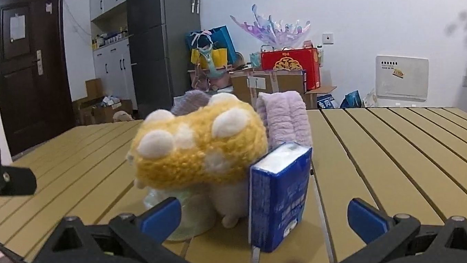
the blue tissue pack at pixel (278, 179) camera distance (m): 0.163
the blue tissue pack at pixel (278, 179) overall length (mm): 85
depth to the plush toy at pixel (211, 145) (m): 0.167
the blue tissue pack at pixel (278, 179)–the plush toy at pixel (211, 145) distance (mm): 49
